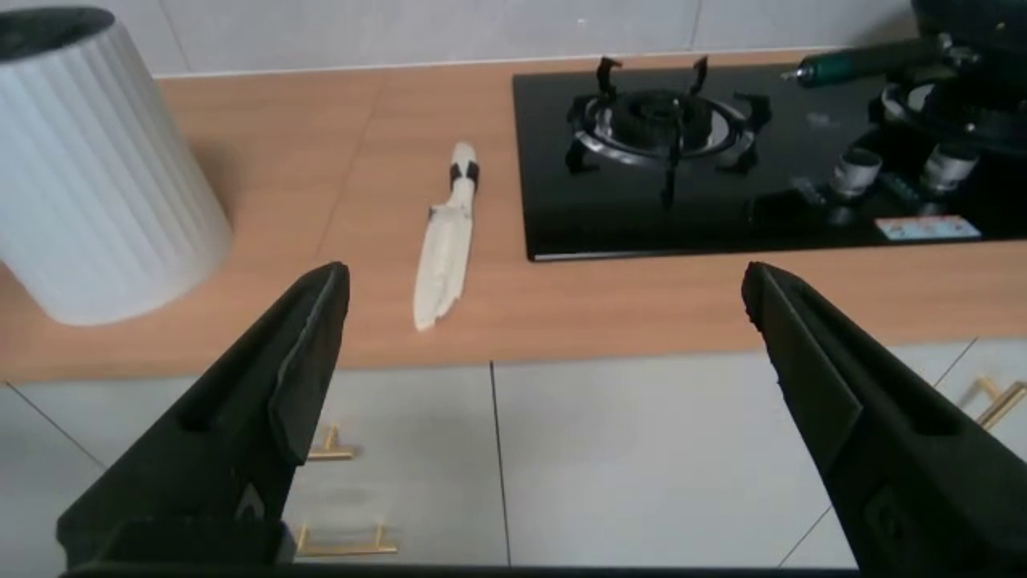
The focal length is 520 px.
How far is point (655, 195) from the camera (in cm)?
48.8
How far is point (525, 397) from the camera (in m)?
0.421
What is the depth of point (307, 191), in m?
0.527
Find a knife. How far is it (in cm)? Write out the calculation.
Position in the image: (448, 238)
Endpoints: (426, 233), (470, 242)
Size in pixels = √((470 − 426)² + (242 − 233)²) = 45 px
Physical size ≈ 3.9 cm
Depth = focal length × physical size ÷ size in pixels = 520 × 3.9 ÷ 45 = 45.1 cm
